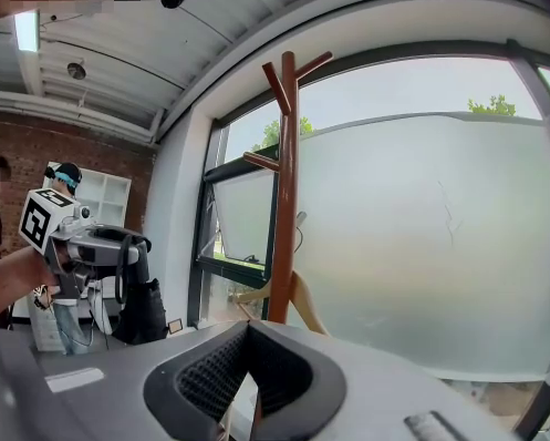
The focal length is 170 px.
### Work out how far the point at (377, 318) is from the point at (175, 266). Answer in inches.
60.2 in.

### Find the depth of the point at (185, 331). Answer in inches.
47.3 in.

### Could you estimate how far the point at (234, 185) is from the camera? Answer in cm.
146.4 cm.

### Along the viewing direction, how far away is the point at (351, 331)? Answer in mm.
718 mm.

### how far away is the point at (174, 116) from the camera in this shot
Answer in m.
1.691 m.

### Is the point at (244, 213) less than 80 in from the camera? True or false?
True.

